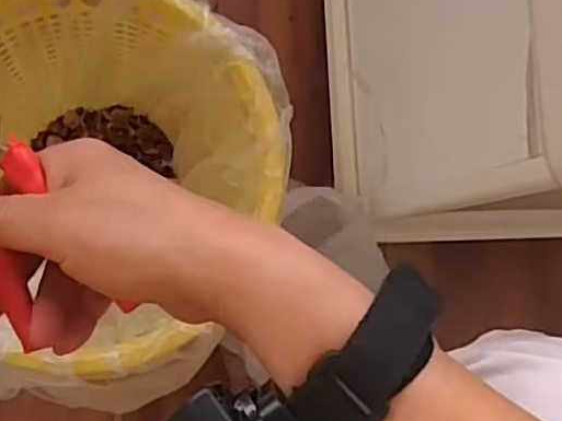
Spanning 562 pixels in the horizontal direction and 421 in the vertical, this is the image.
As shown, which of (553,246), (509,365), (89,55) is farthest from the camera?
(553,246)

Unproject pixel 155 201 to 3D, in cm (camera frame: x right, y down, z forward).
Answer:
(-4.7, -0.3, 25.0)

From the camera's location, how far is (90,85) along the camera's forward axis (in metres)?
0.621

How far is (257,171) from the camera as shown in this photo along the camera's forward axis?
48.9 cm

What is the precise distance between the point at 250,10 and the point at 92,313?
1.795 feet

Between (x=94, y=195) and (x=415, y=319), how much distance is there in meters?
0.124

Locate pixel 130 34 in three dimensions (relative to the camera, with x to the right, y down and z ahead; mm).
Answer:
(-122, -143, 540)

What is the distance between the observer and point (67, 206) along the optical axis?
247 millimetres

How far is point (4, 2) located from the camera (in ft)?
1.511

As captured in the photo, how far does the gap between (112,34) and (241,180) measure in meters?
0.165

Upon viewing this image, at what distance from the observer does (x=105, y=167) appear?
0.258m

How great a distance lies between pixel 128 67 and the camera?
1.941ft

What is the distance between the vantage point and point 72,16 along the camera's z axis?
509 mm

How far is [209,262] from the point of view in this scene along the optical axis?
0.243 meters

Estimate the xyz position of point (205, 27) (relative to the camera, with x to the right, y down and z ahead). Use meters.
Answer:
(-0.055, -0.132, 0.484)

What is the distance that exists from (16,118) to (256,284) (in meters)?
0.498

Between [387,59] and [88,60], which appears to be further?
[387,59]

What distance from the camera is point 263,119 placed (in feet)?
1.600

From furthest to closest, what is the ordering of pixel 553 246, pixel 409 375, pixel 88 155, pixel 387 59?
pixel 553 246 → pixel 387 59 → pixel 88 155 → pixel 409 375

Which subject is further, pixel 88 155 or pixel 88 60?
pixel 88 60

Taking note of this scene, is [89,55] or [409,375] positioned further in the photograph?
[89,55]

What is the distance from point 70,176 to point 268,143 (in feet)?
0.790
